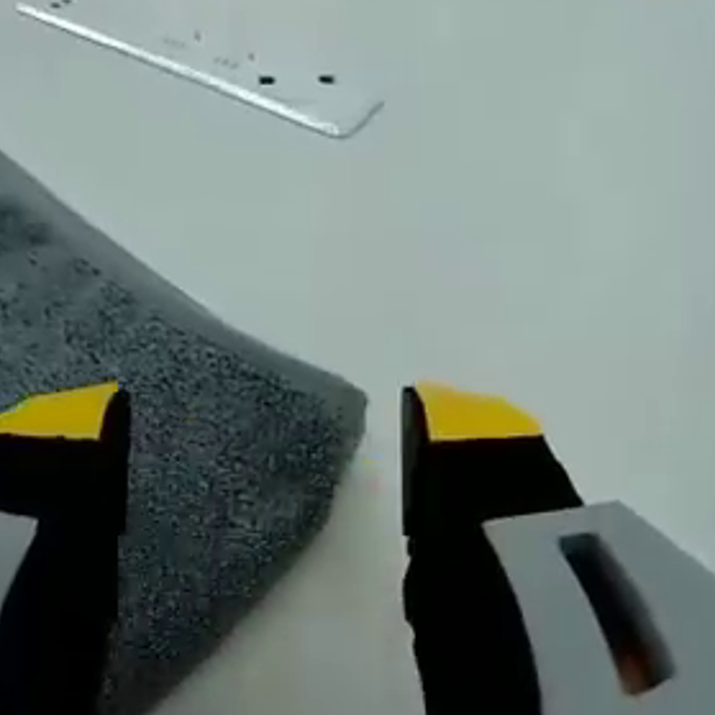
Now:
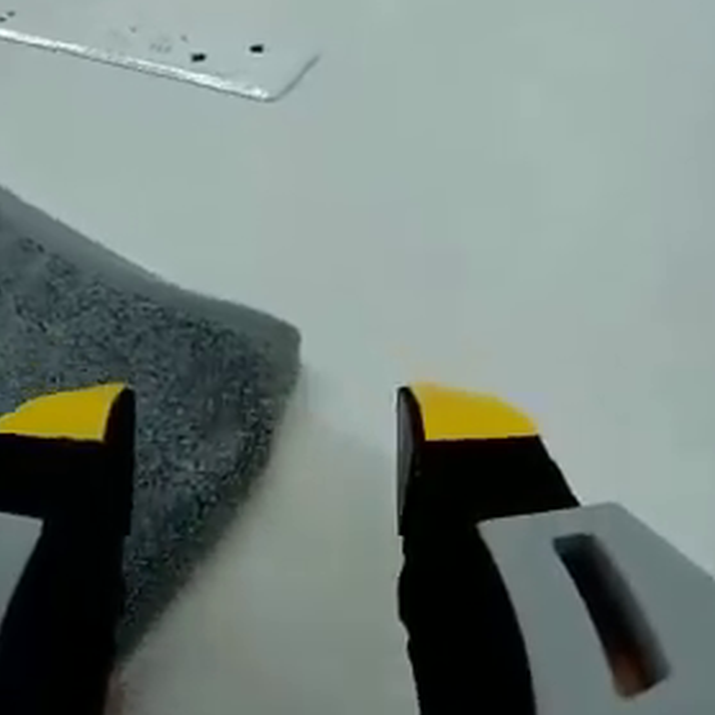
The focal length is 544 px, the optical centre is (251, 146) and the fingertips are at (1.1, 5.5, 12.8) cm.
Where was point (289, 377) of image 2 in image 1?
[353, 441]
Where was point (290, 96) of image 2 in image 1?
[357, 136]
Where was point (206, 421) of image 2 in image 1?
[265, 479]
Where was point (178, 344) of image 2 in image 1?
[242, 397]
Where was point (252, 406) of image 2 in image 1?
[319, 471]
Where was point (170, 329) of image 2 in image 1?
[234, 379]
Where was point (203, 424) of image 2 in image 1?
[262, 481]
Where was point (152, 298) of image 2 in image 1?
[217, 344]
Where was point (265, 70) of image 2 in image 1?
[333, 103]
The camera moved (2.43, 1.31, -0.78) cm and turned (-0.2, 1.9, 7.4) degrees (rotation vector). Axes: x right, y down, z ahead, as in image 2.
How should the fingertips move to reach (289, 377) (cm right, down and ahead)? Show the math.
In image 1: (353, 441)
Lens distortion: too large to triangulate
Depth by eye ≈ 14.4 cm
Right of the camera ≈ 1.1 cm
Down from the camera ≈ 6.6 cm
Offset = (right, down, depth) − fingertips = (1.1, 6.6, 14.4) − (1.1, 5.5, 12.8) = (0.0, 1.1, 1.6) cm
Is that point where the fingertips would close? no
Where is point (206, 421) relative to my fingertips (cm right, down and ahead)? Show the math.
In image 1: (265, 479)
Lens distortion: too large to triangulate
Depth by eye ≈ 13.4 cm
Right of the camera ≈ -1.2 cm
Down from the camera ≈ 7.5 cm
Offset = (right, down, depth) − fingertips = (-1.2, 7.5, 13.4) − (1.1, 5.5, 12.8) = (-2.3, 2.0, 0.6) cm
Is that point where the fingertips would close? no
